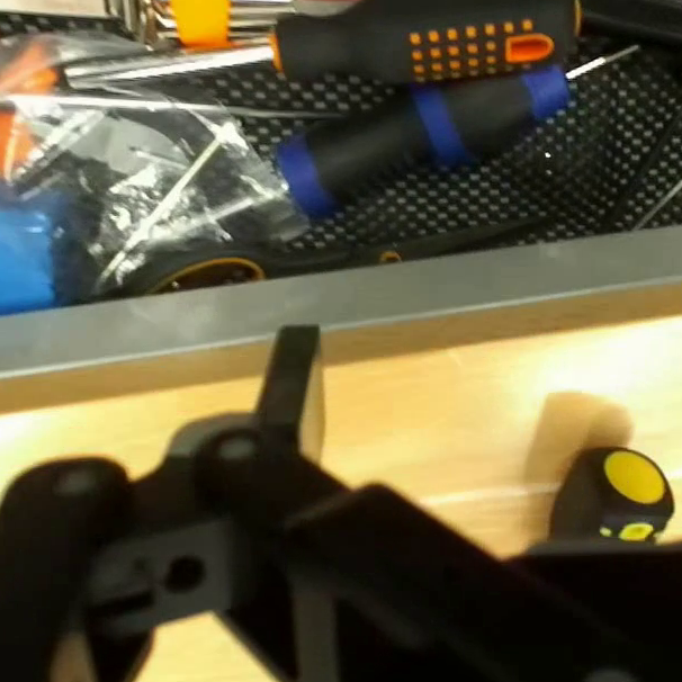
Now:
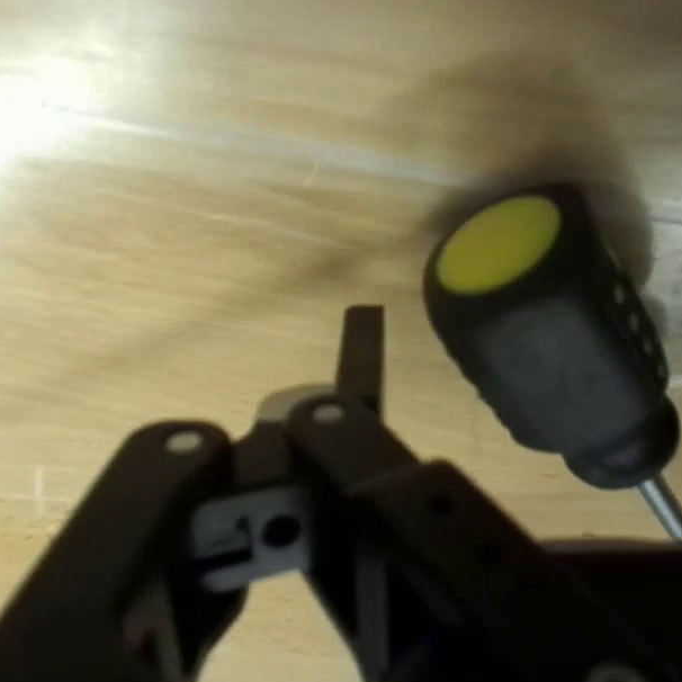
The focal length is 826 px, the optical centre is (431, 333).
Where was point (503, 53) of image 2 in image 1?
[591, 437]
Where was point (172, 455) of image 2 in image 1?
on the gripper
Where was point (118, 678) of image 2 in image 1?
on the gripper
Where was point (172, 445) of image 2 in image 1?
on the gripper
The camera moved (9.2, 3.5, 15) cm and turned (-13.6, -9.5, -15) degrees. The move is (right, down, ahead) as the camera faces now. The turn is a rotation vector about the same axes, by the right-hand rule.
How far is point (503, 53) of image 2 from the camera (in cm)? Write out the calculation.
Same point in image 1: (591, 437)
Lens distortion: small
Corrected for the turn = (591, 437) rotated by (13.6, 9.5, 15) degrees = (728, 300)
Shift in y = 300 - 53 = 247 px
Pixels from centre = 300 - 333 = -33 px
Depth = (focal length * move down - pixels from centre * move ahead) / shift = (826 * 3.5 - (-33) * 15) / 247 = (2891 - (-495)) / 247 = 3386 / 247 = 13.7 cm
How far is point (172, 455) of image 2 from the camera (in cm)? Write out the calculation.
Same point in image 1: it moves with the camera, so can't triangulate
Depth ~ 11.0 cm
